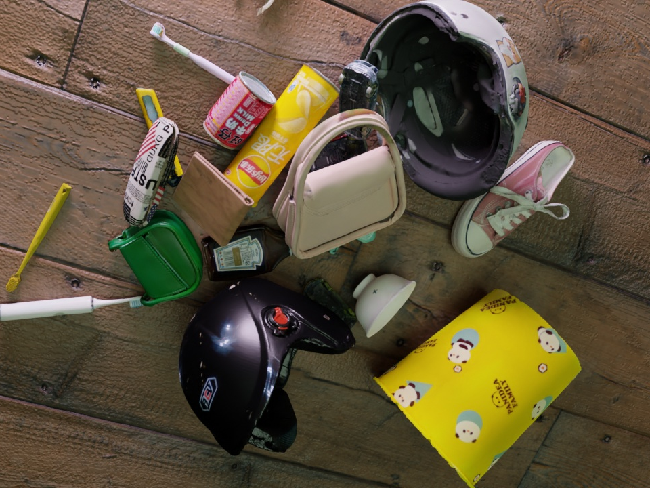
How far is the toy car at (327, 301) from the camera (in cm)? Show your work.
Edges: (305, 282), (356, 319)
Actual size ~ 10.5 cm
Size in pixels = sqrt((356 - 305)**2 + (319 - 282)**2) = 63 px
Focal length ~ 620 px
Depth = focal length * actual size / size in pixels = 620 * 10.5 / 63 = 103.3 cm
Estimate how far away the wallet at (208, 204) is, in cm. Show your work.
Edges: (180, 181), (236, 230)
Actual size ~ 10.9 cm
Size in pixels = sqrt((236 - 180)**2 + (230 - 181)**2) = 74 px
Depth = focal length * actual size / size in pixels = 620 * 10.9 / 74 = 91.3 cm
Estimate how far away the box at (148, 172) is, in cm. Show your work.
Edges: (171, 120), (130, 225)
Actual size ~ 16.1 cm
Size in pixels = sqrt((171 - 130)**2 + (225 - 120)**2) = 113 px
Depth = focal length * actual size / size in pixels = 620 * 16.1 / 113 = 88.3 cm
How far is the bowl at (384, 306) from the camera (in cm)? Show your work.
Edges: (414, 281), (365, 335)
Actual size ~ 11.9 cm
Size in pixels = sqrt((414 - 365)**2 + (335 - 281)**2) = 73 px
Depth = focal length * actual size / size in pixels = 620 * 11.9 / 73 = 101.1 cm
